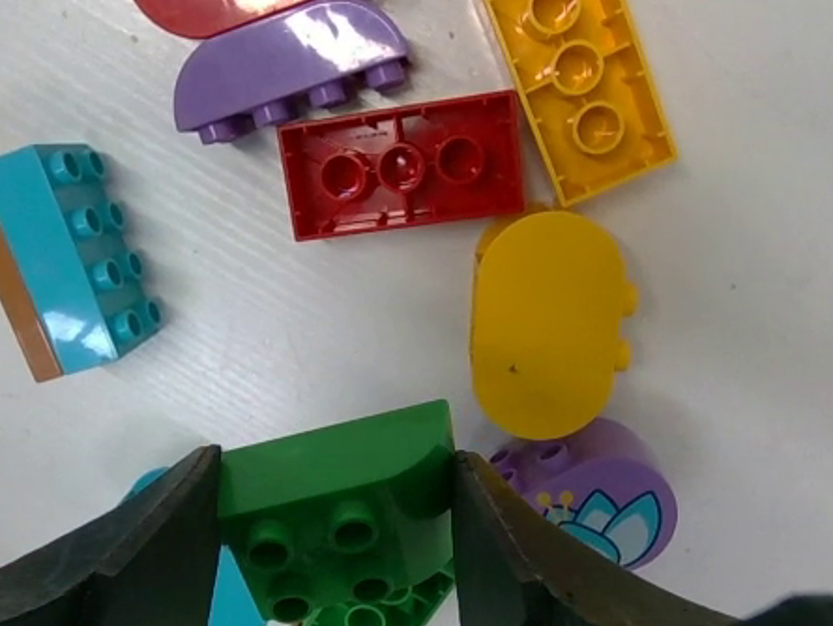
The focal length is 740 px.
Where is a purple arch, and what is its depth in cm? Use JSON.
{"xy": [292, 70], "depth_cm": 18.3}
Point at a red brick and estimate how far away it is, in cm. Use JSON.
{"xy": [401, 163], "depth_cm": 20.0}
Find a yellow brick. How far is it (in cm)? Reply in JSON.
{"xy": [573, 60], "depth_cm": 18.7}
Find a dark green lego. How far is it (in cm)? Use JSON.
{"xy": [345, 514], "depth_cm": 13.0}
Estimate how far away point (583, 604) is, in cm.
7.3
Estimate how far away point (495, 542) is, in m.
0.10
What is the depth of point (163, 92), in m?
0.22
